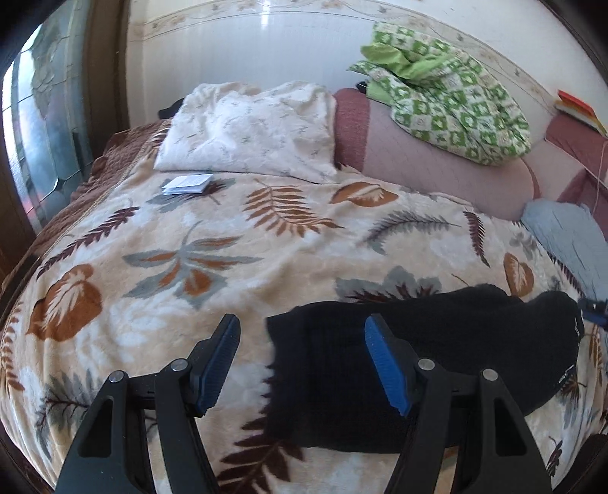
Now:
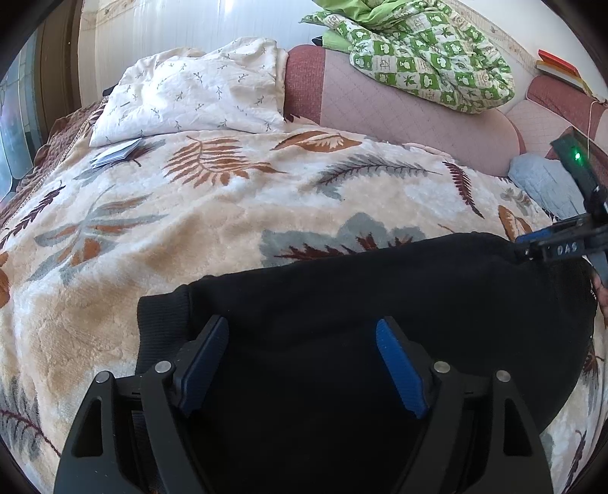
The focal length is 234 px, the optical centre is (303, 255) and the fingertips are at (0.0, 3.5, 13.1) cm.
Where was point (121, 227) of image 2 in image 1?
[223, 263]
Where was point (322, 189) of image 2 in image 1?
[371, 245]
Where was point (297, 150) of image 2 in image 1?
[350, 205]
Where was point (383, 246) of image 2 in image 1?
[412, 293]
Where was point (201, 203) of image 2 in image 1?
[291, 253]
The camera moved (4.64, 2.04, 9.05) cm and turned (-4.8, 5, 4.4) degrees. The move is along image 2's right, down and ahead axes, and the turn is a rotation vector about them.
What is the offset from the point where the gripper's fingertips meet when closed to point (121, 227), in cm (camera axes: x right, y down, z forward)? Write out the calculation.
Match in image 1: (223, 263)
Lens distortion: too large to triangulate
Depth by eye ≈ 15.9 cm
Right of the camera ≈ -16.0 cm
Down from the camera ≈ -2.5 cm
Offset = (right, down, depth) − fingertips = (-16.0, -2.5, 15.9) − (0.0, 3.5, 13.1) = (-16.0, -6.0, 2.8) cm
Between the fingers? no
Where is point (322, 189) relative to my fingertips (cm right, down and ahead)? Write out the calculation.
Match in image 1: (371, 245)
Lens distortion: small
Corrected for the turn = (371, 245) rotated by (4.8, -5, -4.4) degrees = (348, 221)
Disparity in y = 221 − 189 = 32 px
Pixels from centre = 221 − 255 = -34 px
Depth = (focal length × move down − pixels from centre × move ahead) / disparity = (234 × 2.04 − (-34) × 9.05) / 32 = (477.36 − (-307.7)) / 32 = 785.06 / 32 = 24.5 cm
Right of the camera ≈ 2.1 cm
Down from the camera ≈ -7.1 cm
Offset = (right, down, depth) − fingertips = (2.1, -7.1, 24.5) − (0.0, 3.5, 13.1) = (2.1, -10.6, 11.4) cm
Between the fingers? no
